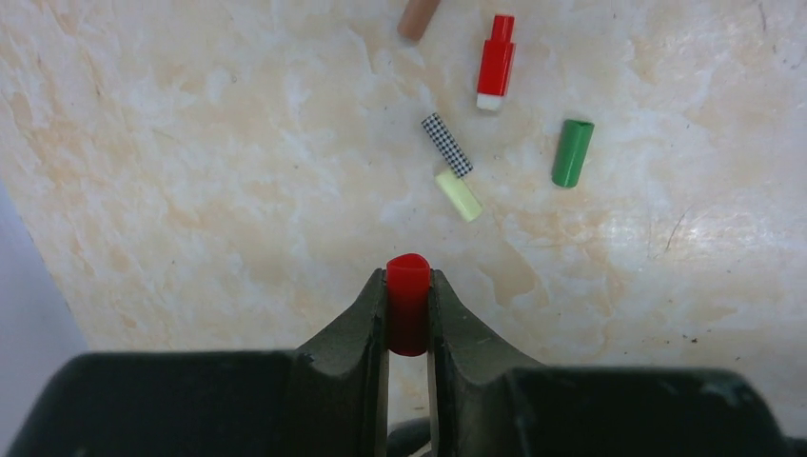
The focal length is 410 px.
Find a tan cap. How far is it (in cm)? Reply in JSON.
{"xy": [416, 24], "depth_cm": 19.3}
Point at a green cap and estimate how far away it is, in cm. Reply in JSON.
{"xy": [576, 135], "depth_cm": 18.6}
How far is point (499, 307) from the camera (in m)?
0.24
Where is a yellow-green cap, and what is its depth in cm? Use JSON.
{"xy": [452, 185], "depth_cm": 21.7}
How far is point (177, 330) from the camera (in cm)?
37.2
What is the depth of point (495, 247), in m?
0.23
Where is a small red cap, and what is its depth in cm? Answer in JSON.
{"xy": [407, 267], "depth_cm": 12.0}
